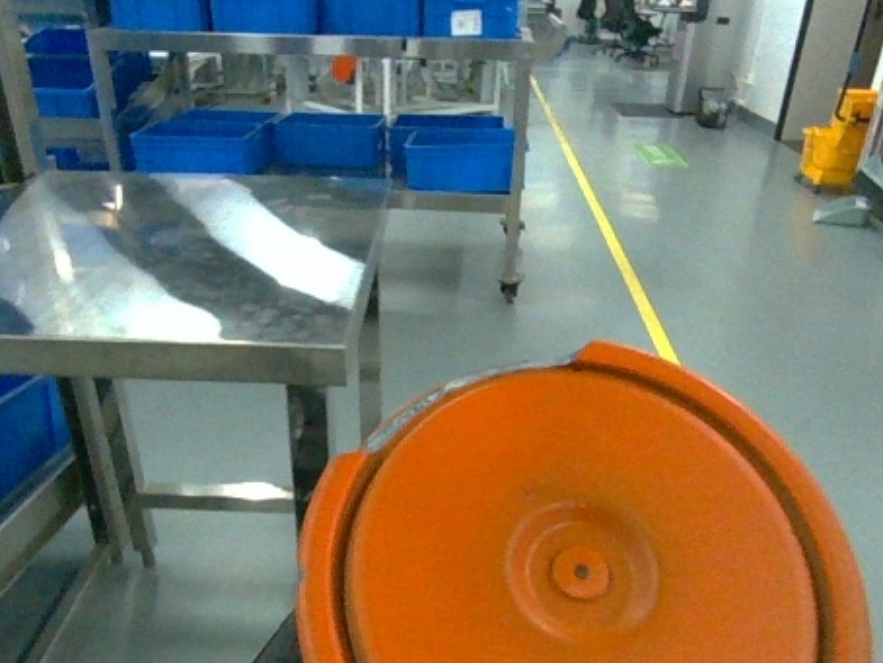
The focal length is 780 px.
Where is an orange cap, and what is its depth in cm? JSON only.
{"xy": [586, 625], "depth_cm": 6.7}
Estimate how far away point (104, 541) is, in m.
1.516
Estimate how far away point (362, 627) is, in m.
0.066
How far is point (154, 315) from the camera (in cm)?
73.4
